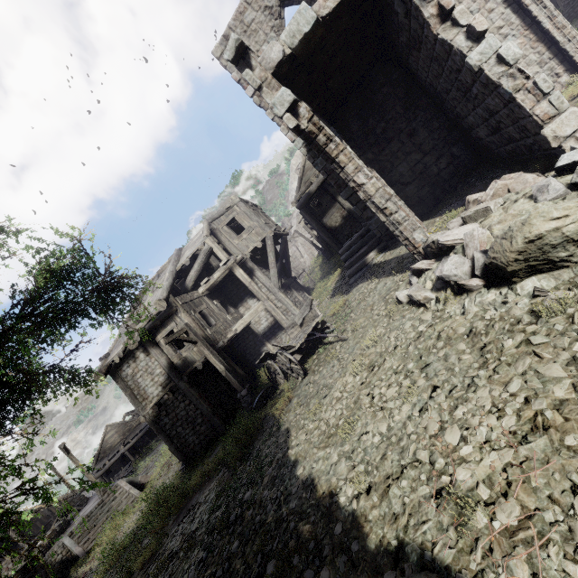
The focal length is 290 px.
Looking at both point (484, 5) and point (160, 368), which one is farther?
point (160, 368)

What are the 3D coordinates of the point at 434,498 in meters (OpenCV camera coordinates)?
(1.49, 2.14, 2.95)

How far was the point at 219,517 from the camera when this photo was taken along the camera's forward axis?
256 inches

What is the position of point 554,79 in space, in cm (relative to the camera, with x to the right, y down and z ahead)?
(845, -664, 918)

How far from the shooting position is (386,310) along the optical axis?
7.52m

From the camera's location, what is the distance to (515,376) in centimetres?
325

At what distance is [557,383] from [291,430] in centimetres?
545

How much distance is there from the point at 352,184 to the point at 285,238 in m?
13.6

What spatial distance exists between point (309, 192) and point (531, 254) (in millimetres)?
18948

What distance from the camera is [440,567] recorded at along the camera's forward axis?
8.13ft

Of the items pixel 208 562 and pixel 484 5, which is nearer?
pixel 208 562

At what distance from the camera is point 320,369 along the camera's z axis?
8.38m

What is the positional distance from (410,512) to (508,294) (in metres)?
3.16

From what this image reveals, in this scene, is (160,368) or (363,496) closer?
(363,496)

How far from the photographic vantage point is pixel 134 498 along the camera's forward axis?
1958cm

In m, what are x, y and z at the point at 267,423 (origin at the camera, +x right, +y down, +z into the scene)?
(-0.64, 4.04, 8.70)

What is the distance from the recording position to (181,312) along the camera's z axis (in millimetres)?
13016

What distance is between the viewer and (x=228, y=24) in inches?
452

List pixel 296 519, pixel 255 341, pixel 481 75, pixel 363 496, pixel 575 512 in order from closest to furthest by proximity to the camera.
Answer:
pixel 575 512
pixel 363 496
pixel 296 519
pixel 481 75
pixel 255 341

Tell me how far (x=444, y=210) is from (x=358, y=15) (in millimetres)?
5903

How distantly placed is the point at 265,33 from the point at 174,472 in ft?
73.6

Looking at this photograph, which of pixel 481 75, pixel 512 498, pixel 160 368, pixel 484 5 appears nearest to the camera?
pixel 512 498

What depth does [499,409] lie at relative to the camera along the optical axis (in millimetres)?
3102
